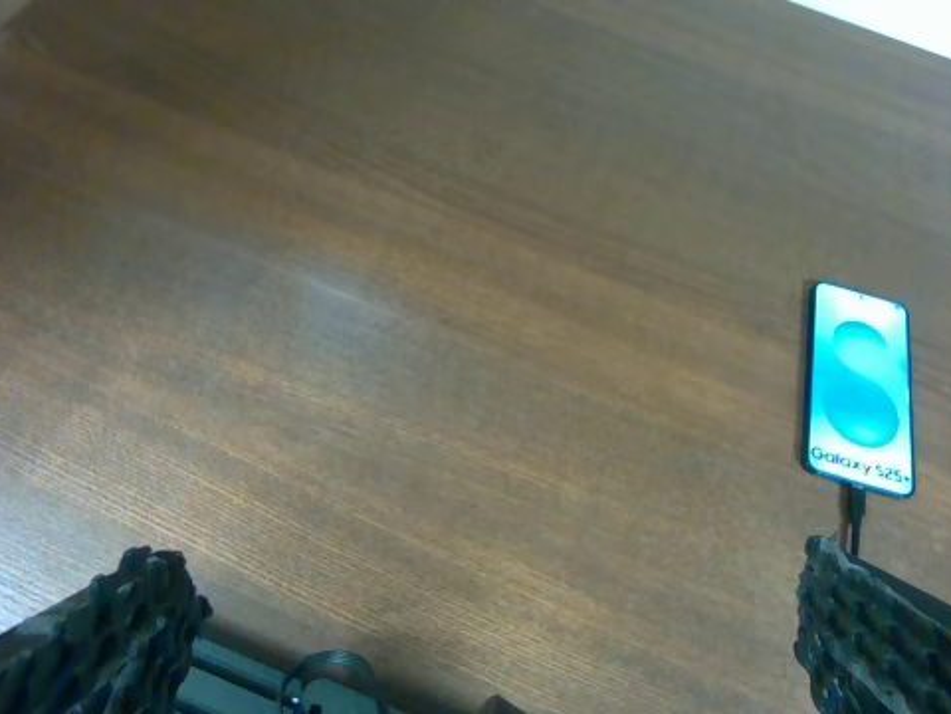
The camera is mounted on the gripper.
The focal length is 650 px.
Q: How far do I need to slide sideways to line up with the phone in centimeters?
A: right 25.0
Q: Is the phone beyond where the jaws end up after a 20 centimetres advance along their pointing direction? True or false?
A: true
